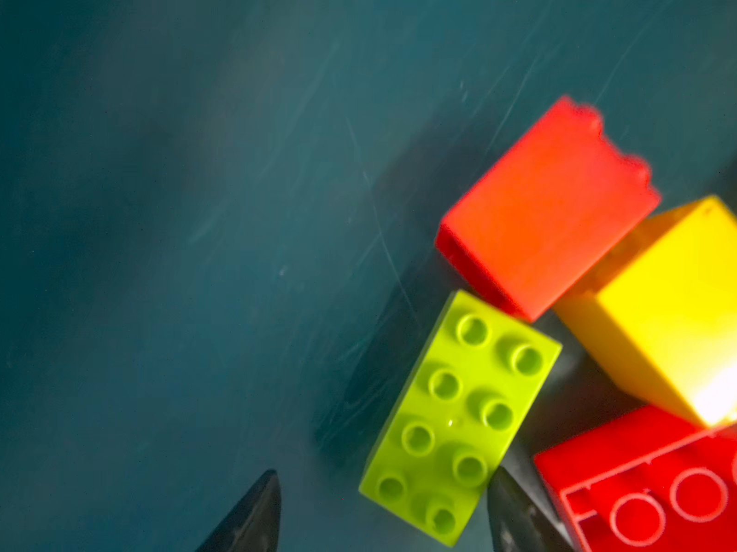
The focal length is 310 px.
Q: To back off from the small red lego at pixel (x=561, y=198), should the gripper slide right or left?
A: left
Q: are your jaws left of the yellow brick at pixel (x=690, y=317)? True or false?
A: True
Q: Is rightward gripper motion going to take it away from the lime green brick at pixel (x=487, y=359)? True or false?
A: False
Q: Looking at the picture, is the yellow brick at pixel (x=690, y=317) down or up from the small red lego at pixel (x=561, y=198)? Just say which.
A: down
Q: In the image, going from the small red lego at pixel (x=561, y=198) to the lime green brick at pixel (x=487, y=359), is the direction up or down?
A: down
